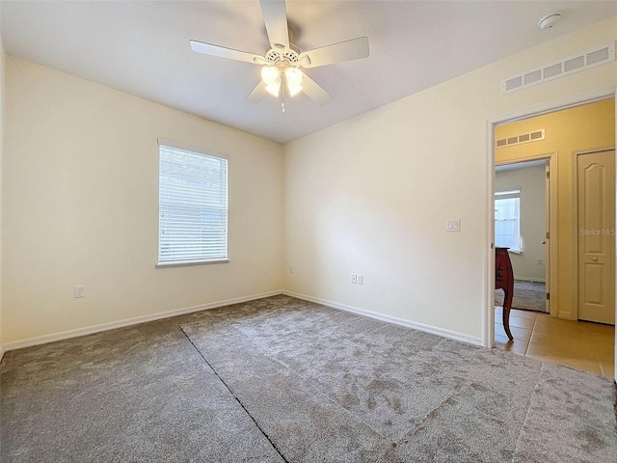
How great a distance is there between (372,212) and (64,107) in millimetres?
3613

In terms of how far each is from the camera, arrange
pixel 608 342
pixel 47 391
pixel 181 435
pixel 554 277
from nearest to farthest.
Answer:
pixel 181 435
pixel 47 391
pixel 608 342
pixel 554 277

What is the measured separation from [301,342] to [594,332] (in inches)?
130

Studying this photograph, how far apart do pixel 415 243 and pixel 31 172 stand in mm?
4035

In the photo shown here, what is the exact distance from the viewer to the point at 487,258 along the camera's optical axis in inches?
98.9

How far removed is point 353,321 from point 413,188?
1.77 meters

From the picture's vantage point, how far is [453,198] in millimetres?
2756

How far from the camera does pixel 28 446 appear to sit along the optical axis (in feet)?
4.33

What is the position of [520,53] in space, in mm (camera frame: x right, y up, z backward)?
(1886, 1585, -2324)

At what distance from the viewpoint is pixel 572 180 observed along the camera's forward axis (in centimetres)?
343

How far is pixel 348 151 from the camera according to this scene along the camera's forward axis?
3.75 metres

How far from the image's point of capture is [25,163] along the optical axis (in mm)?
2498

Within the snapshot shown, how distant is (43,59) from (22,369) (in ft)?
9.03

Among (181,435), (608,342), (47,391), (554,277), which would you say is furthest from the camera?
(554,277)

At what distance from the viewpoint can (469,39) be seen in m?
2.16

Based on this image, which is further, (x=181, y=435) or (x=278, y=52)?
(x=278, y=52)

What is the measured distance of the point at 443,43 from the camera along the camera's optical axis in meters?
2.22

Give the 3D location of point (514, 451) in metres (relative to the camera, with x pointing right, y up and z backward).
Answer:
(1.02, -1.09, -1.29)

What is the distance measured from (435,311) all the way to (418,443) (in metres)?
1.74

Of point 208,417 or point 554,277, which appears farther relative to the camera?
point 554,277

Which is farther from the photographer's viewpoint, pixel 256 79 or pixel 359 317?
pixel 359 317

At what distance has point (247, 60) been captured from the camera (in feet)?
6.57

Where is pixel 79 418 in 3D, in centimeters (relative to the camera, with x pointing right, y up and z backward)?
(-134, -109, -152)
